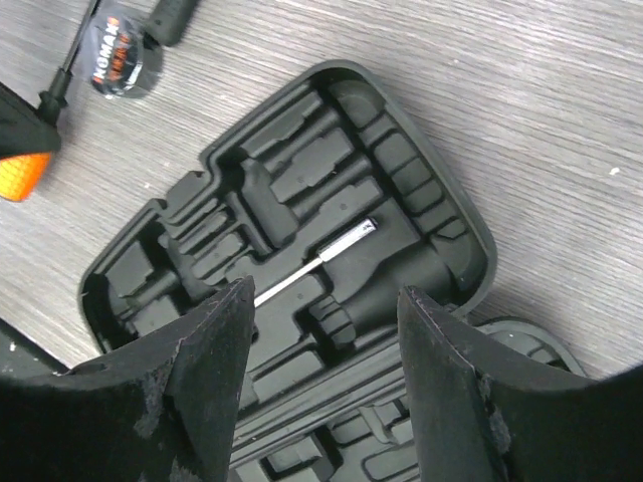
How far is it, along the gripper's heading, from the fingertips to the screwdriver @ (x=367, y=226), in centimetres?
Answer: Approximately 6.6 cm.
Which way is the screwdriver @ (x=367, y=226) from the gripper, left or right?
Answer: Pretty sure it's right.
